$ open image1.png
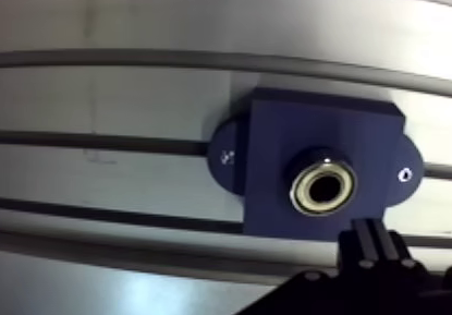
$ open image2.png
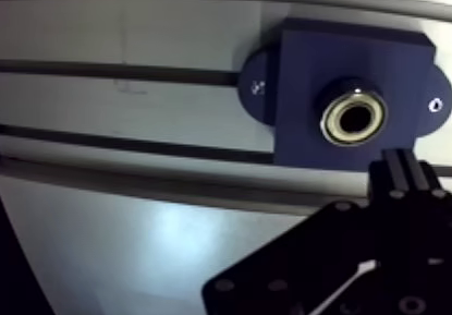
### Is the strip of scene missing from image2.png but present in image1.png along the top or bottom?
Top

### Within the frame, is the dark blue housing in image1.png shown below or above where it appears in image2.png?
Below

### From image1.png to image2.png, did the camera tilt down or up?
Down

